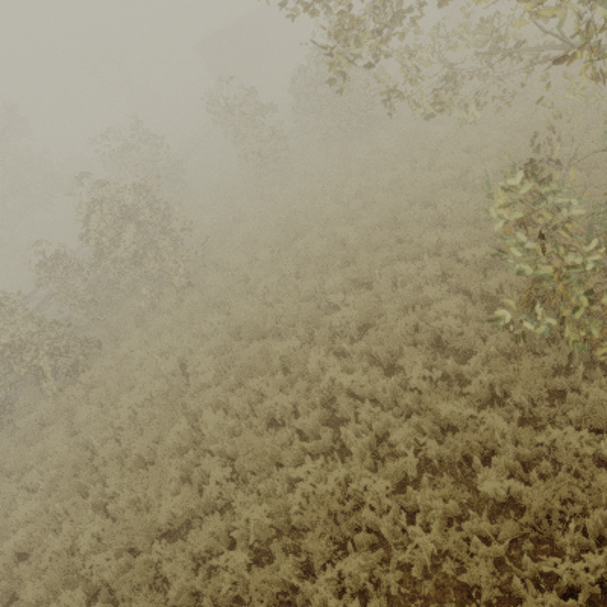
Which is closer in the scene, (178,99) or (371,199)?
(371,199)

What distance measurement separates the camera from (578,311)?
16.8ft

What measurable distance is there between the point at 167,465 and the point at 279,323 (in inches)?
151

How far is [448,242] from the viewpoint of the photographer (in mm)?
10773

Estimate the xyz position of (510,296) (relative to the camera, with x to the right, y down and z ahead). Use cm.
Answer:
(362, -13, 836)

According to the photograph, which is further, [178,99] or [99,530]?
[178,99]

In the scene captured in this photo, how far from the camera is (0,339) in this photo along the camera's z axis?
38.1ft

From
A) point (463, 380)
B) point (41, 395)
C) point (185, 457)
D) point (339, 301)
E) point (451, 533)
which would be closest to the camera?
point (451, 533)

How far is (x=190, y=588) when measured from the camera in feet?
23.4

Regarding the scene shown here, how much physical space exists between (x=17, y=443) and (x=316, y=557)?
30.3 ft

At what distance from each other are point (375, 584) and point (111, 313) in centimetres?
1249

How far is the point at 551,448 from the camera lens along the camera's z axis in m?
6.20

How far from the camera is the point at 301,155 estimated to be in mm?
20856

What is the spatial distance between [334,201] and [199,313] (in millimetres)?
5608

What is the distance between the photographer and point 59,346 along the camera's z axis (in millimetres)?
12504

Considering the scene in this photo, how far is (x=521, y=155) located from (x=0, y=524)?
14.2 meters

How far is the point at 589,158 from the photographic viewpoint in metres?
10.9

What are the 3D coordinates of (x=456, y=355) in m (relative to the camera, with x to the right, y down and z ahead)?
(2.71, 0.92, 8.57)

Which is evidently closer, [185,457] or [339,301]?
[185,457]

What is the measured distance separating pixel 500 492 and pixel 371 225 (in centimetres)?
862

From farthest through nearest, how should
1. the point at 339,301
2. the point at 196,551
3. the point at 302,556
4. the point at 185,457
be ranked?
1. the point at 339,301
2. the point at 185,457
3. the point at 196,551
4. the point at 302,556

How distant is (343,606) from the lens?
597 cm

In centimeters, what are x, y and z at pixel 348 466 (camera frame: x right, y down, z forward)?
(67, 242, 731)
